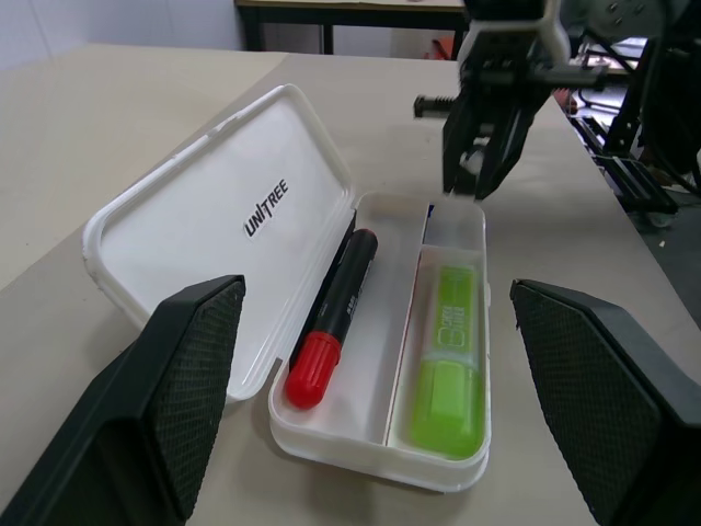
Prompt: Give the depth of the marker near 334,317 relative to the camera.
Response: 20.4 cm

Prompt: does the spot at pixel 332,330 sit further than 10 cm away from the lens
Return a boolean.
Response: True

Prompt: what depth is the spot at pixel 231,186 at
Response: 20.1 cm

